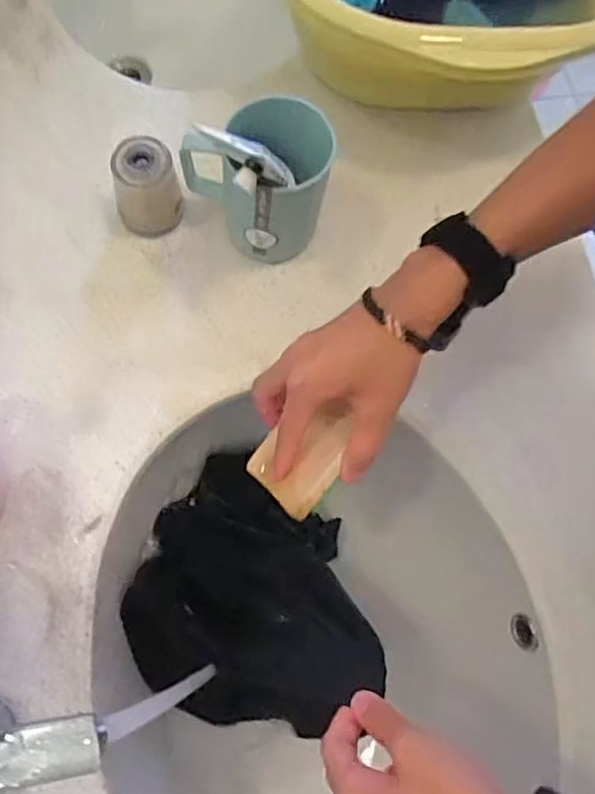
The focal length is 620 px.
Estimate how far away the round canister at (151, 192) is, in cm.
50.7
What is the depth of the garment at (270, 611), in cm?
50.9
